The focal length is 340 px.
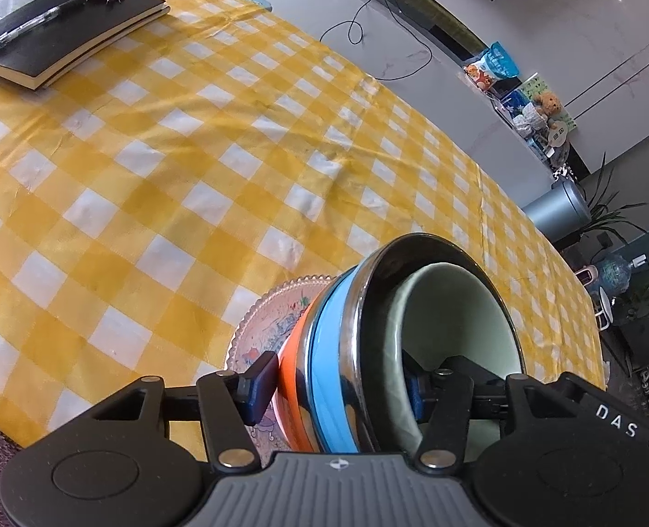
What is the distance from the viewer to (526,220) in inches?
22.16

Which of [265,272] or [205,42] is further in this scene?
[205,42]

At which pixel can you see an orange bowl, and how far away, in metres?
(293, 383), 0.114 metres

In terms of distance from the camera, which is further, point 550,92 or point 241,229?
point 550,92

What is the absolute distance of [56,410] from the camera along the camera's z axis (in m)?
0.120

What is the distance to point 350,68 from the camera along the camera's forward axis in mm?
440

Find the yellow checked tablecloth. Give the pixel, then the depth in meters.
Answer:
(162, 190), 0.207 meters

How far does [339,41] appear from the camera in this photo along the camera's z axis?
3.995ft

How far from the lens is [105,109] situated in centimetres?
20.5

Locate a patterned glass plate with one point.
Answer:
(267, 323)

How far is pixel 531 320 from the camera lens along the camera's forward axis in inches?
15.96

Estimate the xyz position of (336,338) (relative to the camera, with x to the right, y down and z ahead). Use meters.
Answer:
(0.004, 0.023, 0.105)

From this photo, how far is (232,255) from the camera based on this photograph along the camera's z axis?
21.6 cm

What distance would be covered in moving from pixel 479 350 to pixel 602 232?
2.457 meters

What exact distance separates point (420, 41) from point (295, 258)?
52.99 inches

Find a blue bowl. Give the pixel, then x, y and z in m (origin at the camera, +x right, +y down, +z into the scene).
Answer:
[332,360], at (0.002, 0.030, 0.103)

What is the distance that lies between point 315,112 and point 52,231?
273 mm

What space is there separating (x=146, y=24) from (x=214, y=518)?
0.416 metres

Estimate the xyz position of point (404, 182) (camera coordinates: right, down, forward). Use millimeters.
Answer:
(87, -91, 367)

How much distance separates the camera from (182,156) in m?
0.226

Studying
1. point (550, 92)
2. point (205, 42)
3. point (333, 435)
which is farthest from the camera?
point (550, 92)

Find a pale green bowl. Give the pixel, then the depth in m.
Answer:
(466, 319), 0.158 m

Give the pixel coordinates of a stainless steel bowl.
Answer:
[411,254]
